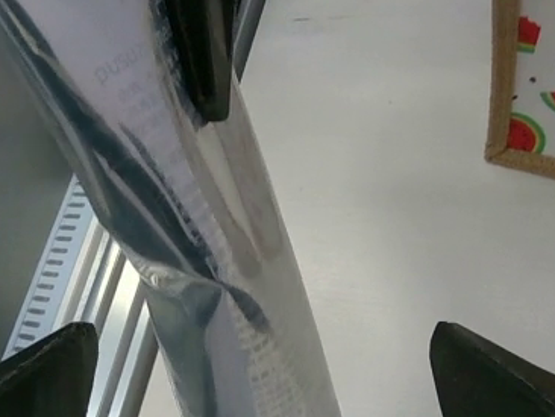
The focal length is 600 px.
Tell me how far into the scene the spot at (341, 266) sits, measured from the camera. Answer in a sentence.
The spot at (341, 266) appears at a camera distance of 39.9 centimetres.
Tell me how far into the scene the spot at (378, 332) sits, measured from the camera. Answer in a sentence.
The spot at (378, 332) appears at a camera distance of 36.7 centimetres.
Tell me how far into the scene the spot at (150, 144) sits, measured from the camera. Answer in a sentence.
The spot at (150, 144) appears at a camera distance of 10.6 centimetres.
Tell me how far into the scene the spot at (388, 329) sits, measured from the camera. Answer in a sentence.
The spot at (388, 329) appears at a camera distance of 36.6 centimetres.
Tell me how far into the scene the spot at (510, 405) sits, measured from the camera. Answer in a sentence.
The spot at (510, 405) appears at a camera distance of 10.0 centimetres.
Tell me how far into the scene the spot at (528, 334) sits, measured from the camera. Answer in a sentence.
The spot at (528, 334) appears at a camera distance of 33.5 centimetres.
